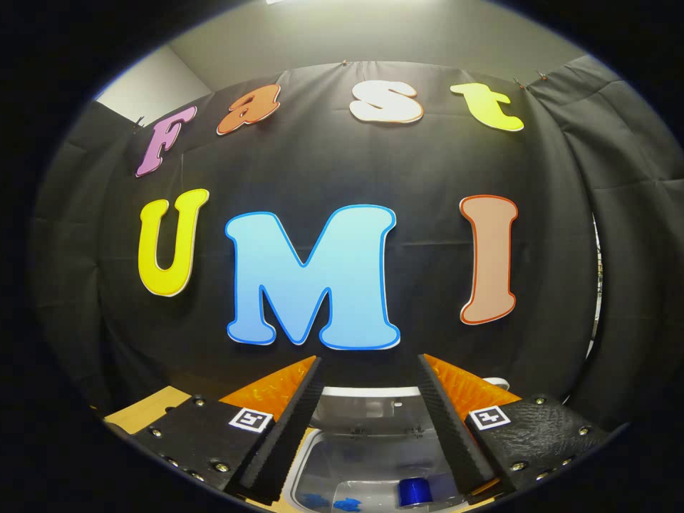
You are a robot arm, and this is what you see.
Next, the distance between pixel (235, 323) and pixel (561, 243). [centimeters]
78.8 cm
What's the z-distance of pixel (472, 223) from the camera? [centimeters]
39.1 cm
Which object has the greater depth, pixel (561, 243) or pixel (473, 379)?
pixel (561, 243)
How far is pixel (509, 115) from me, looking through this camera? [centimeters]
40.3 cm
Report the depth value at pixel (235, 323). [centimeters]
42.4 cm
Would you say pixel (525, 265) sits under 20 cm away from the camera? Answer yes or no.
no
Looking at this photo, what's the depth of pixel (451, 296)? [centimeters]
39.2 cm
